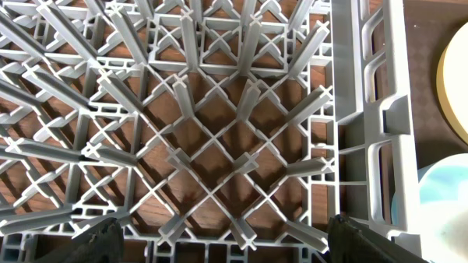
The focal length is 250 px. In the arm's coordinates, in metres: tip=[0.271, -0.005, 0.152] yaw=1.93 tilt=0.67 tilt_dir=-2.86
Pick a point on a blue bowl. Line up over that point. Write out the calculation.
Blue bowl: at (443, 203)
Where the gripper would land: (211, 207)
Gap right in the picture ≈ 0.242 m
Gap up in the picture ≈ 0.006 m
Picture right, in the arm's axes = (cos(yaw), sin(yaw)) = (cos(1.93), sin(1.93)) = (-0.352, 0.936)
Picture up, in the arm's axes = (-sin(yaw), cos(yaw)) = (-0.936, -0.352)
Move = gap right × picture right + gap up × picture up = 0.242 × (-0.352, 0.936) + 0.006 × (-0.936, -0.352) = (-0.091, 0.224) m
Goal = tip + move = (0.271, -0.005) + (-0.091, 0.224) = (0.180, 0.219) m
Distance to move = √((-0.091)² + 0.224²) = 0.242 m
Lined up before the move (within 0.02 m)? 0.242 ≥ 0.02, so no
